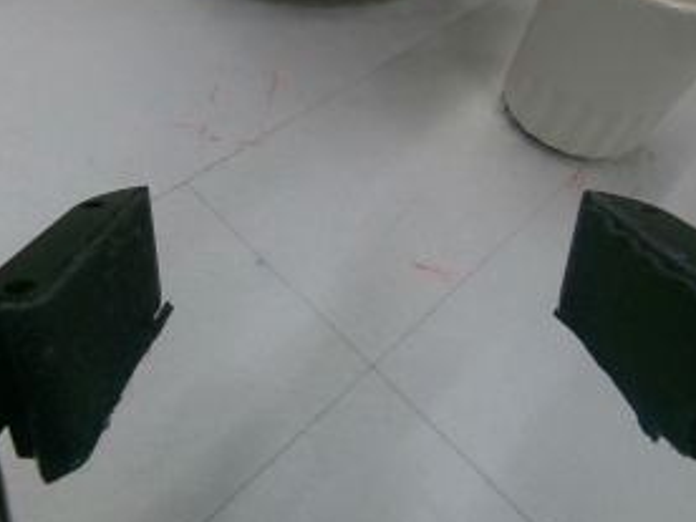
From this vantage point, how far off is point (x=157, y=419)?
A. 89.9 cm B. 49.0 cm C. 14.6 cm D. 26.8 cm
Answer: C
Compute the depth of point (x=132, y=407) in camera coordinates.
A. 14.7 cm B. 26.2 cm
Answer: A
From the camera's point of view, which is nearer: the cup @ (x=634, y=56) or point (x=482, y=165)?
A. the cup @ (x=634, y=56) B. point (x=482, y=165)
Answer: A
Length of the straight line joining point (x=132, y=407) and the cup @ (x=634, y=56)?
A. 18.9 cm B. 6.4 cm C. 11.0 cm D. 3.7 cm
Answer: A
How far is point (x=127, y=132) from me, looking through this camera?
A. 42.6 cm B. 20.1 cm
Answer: B
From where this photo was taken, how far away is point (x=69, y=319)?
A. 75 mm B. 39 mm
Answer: A
